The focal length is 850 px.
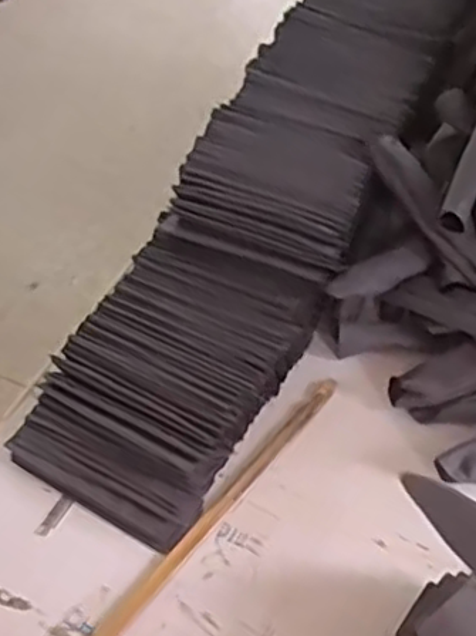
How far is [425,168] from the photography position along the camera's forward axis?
2.358 ft

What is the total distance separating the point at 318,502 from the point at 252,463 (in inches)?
2.35

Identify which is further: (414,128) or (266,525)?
(414,128)

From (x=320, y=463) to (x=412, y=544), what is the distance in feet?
0.305

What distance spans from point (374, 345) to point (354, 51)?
1.006 feet

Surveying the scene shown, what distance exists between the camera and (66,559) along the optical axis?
1.972 ft

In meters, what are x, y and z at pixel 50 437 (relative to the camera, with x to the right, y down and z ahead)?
(-0.145, 0.093, 0.651)

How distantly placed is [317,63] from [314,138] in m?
0.111

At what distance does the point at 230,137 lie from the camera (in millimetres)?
751

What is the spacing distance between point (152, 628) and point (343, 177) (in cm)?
39.8

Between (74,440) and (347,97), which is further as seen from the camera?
(347,97)

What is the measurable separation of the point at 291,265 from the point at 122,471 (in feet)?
0.682

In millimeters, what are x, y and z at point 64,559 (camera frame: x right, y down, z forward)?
(-125, 174, 601)

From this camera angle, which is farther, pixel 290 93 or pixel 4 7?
pixel 4 7

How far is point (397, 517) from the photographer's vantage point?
609 millimetres

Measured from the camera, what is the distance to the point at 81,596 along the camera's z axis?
58.2 cm

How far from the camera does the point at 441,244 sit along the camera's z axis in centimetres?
69.5

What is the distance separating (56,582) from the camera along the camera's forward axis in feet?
1.935

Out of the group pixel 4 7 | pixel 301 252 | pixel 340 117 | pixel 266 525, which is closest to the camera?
pixel 266 525

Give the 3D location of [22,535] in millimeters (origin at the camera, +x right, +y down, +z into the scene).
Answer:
(-158, 159, 612)

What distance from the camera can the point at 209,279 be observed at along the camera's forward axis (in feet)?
2.268

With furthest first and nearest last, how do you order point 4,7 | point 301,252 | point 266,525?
point 4,7 > point 301,252 > point 266,525

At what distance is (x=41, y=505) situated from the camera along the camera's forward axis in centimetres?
62.5
